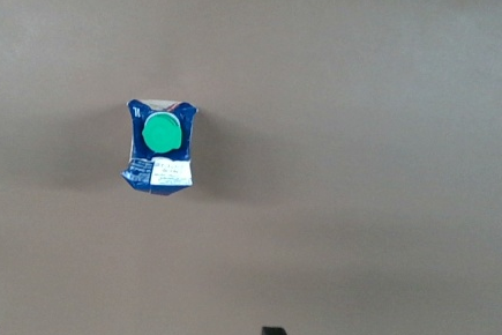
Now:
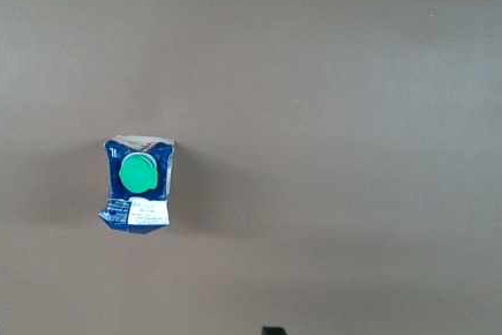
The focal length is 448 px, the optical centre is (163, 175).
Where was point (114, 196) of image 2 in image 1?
[137, 156]
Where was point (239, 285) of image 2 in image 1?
[257, 252]
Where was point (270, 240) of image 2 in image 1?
[290, 208]
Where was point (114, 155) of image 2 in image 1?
[138, 114]
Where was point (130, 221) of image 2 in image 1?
[153, 181]
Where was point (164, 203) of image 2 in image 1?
[187, 164]
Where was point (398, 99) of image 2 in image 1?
[427, 65]
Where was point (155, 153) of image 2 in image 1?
[179, 112]
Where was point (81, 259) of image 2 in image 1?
[100, 223]
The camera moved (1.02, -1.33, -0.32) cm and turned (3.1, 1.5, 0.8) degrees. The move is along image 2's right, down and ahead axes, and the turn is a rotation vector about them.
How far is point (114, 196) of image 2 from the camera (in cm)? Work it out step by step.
In image 1: (137, 156)
Lens distortion: small
With the camera's turn undone = (137, 156) rotated by (-3.1, -1.5, -0.8) degrees = (125, 181)
Disparity in y = 181 − 196 = -15 px
Pixels from centre = 181 − 175 = 6 px
Depth = (focal length × move down − pixels from centre × move ahead) ÷ disparity = (448 × (-1.33) − 6 × (-0.32)) ÷ (-15) = (-595.84 − (-1.92)) ÷ (-15) = -593.92 ÷ (-15) = 39.6 cm
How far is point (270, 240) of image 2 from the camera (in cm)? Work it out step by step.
In image 1: (290, 208)
Lens distortion: small
With the camera's turn undone = (290, 208) rotated by (-3.1, -1.5, -0.8) degrees = (279, 230)
Disparity in y = 230 − 240 = -10 px
Pixels from centre = 230 − 175 = 55 px
Depth = (focal length × move down − pixels from centre × move ahead) ÷ disparity = (448 × (-1.33) − 55 × (-0.32)) ÷ (-10) = (-595.84 − (-17.6)) ÷ (-10) = -578.24 ÷ (-10) = 57.8 cm
